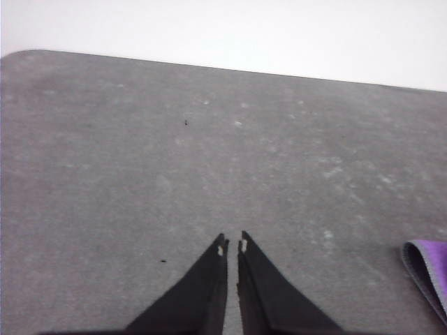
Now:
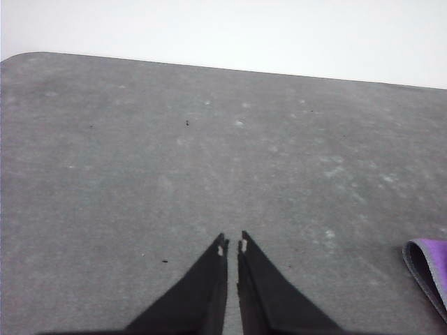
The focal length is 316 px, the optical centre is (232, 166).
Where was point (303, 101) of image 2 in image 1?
[302, 102]
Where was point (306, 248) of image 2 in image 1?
[305, 248]
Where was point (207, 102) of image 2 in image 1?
[206, 102]
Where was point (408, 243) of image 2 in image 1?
[406, 244]
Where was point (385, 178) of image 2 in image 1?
[383, 179]
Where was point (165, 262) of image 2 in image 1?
[164, 261]
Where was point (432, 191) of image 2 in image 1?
[430, 192]
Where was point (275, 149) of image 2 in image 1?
[274, 150]
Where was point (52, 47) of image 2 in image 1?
[51, 46]
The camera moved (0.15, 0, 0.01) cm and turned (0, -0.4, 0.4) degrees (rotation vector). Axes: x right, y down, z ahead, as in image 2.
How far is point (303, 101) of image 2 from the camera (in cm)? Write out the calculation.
Match in image 1: (302, 102)
Lens distortion: small
Without the rotation = (302, 102) rotated by (0, 0.4, -0.4) degrees = (304, 101)
Shift in x = 304 - 303 = 1 px, too small to triangulate
Depth: about 59.4 cm
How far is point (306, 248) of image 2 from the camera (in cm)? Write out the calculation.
Match in image 1: (305, 248)
Lens distortion: small
Without the rotation = (305, 248) rotated by (0, 0.4, -0.4) degrees = (308, 248)
Shift in x = 308 - 306 = 2 px, too small to triangulate
Depth: about 28.3 cm
